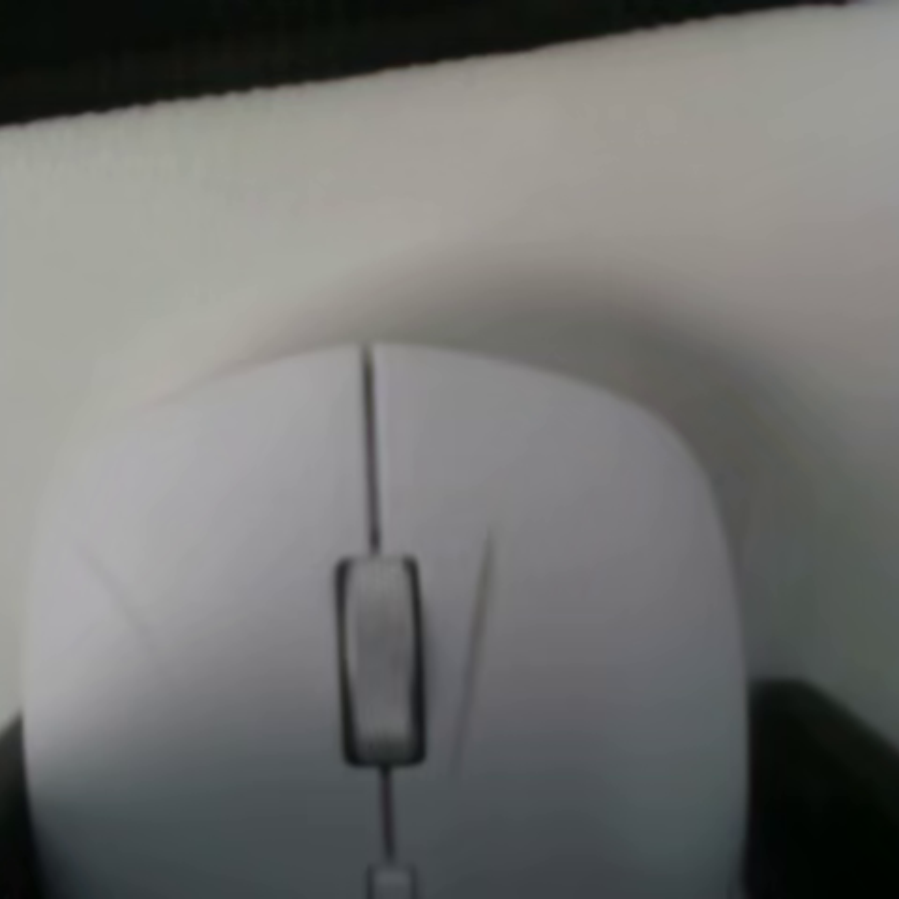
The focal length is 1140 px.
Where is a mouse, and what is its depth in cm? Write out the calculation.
Position in the image: (381, 618)
Edges: (27, 621), (738, 621)
Size in the image = 738 - 27 = 711 px
Actual size ≈ 5.7 cm
Distance from the camera = focal length · actual size / size in the image = 1140 · 5.7 / 711 = 9.1 cm
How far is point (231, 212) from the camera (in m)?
0.10
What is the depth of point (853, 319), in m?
0.10
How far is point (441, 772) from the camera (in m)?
0.09
